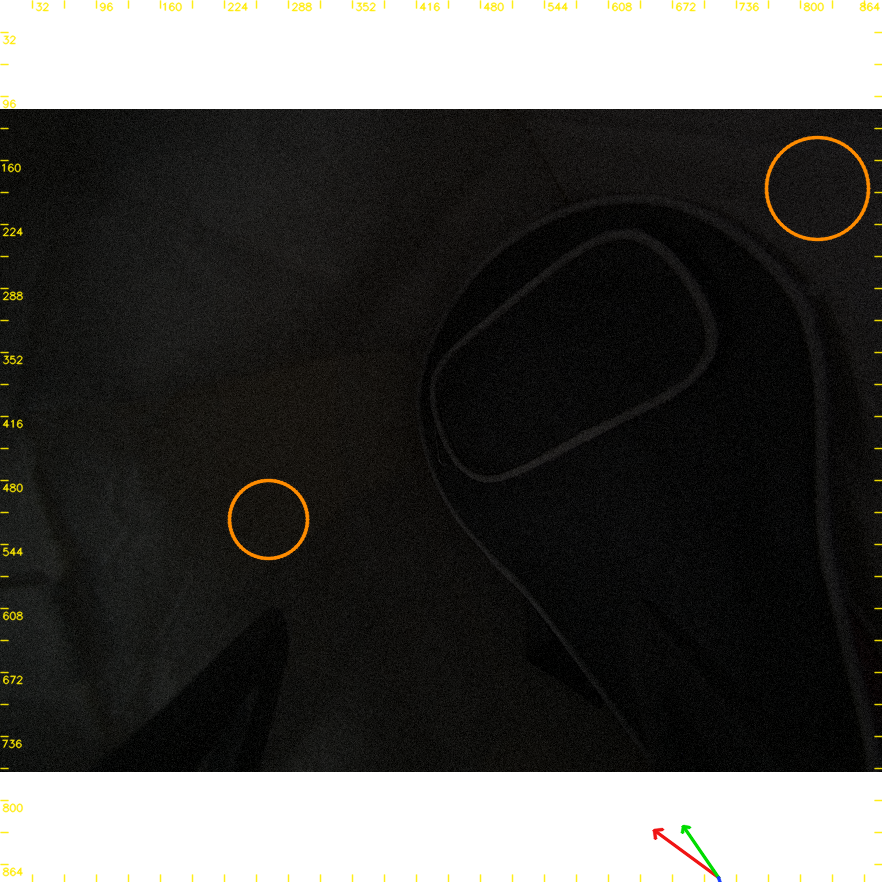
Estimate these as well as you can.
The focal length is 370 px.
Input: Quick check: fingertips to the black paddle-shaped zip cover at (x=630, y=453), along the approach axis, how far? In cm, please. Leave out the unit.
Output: 9.8
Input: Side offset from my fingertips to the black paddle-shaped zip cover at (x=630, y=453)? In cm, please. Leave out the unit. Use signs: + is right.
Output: 9.3
